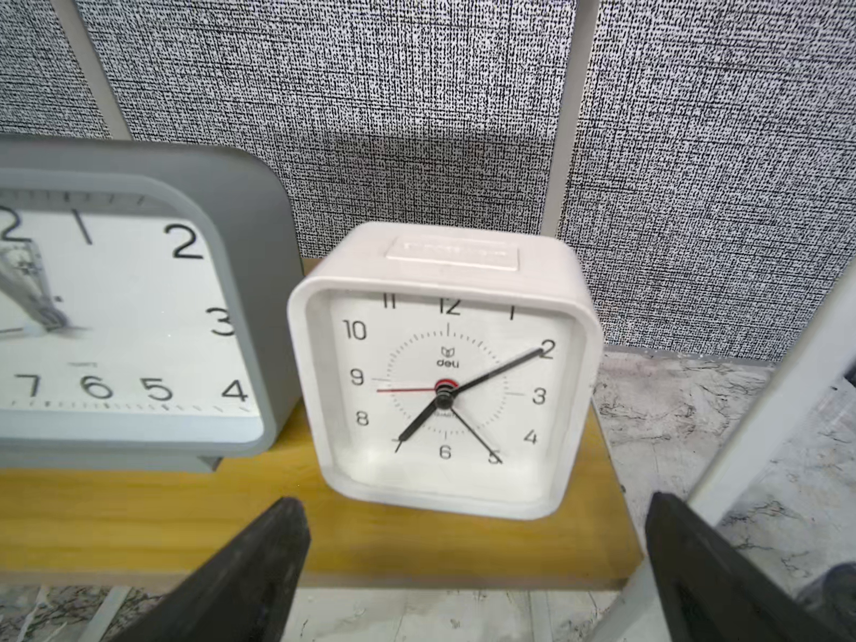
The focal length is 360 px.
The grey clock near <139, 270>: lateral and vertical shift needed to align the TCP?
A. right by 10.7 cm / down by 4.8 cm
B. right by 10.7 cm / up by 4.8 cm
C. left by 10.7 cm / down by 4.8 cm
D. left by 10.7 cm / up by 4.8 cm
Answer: D
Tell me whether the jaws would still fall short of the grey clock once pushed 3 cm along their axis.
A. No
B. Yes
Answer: B
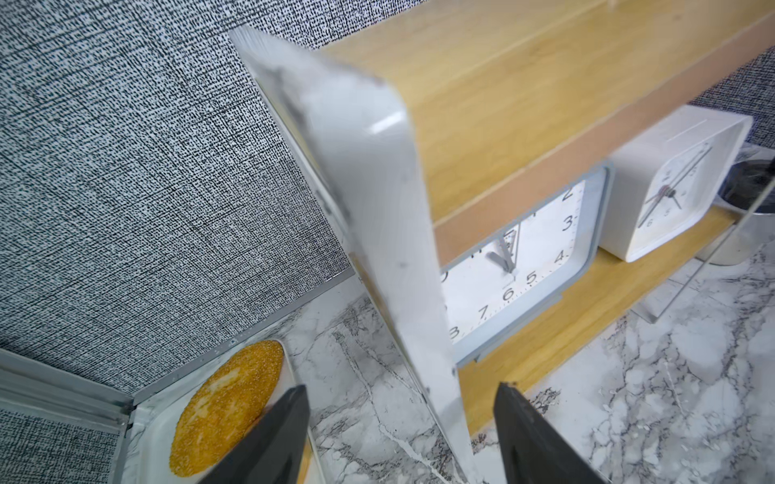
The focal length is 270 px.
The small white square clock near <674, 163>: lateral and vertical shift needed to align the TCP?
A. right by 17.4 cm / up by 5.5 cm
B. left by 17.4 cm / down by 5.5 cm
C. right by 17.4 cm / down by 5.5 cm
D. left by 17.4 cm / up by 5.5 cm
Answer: A
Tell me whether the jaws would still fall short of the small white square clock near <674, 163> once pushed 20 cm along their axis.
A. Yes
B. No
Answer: B
